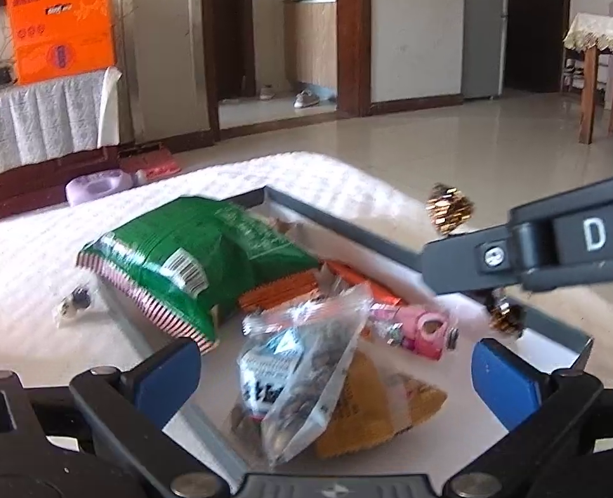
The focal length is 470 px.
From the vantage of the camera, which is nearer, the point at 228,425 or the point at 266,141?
the point at 228,425

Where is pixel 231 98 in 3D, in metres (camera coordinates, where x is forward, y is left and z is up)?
(3.609, 0.604, 1.196)

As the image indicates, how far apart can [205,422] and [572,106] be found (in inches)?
156.19

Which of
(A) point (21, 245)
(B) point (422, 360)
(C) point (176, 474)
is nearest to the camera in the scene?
(C) point (176, 474)

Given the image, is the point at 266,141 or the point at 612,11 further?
the point at 612,11

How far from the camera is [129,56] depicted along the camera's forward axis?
2.022 m

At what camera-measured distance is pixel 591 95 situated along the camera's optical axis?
2195 mm

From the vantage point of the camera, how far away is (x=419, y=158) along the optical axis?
2092 mm

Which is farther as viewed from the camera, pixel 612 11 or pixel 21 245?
pixel 612 11

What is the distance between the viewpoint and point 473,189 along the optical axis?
175.0 cm

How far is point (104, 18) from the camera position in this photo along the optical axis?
1.534 m

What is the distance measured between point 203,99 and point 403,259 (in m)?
2.229

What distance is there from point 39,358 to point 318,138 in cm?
227.9

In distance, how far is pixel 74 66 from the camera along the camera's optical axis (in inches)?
63.10

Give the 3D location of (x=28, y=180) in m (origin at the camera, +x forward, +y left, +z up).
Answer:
(1.677, 1.136, 0.267)

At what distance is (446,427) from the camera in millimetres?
224

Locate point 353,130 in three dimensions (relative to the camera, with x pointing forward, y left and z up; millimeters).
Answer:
(2570, -256, 660)

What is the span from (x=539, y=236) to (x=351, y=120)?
2.802m

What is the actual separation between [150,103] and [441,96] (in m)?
1.996

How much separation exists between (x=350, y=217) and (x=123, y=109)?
2015mm

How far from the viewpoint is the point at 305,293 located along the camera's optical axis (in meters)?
0.303

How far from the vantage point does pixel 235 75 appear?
11.813 feet

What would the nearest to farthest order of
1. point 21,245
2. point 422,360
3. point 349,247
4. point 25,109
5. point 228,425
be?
point 228,425
point 422,360
point 349,247
point 21,245
point 25,109
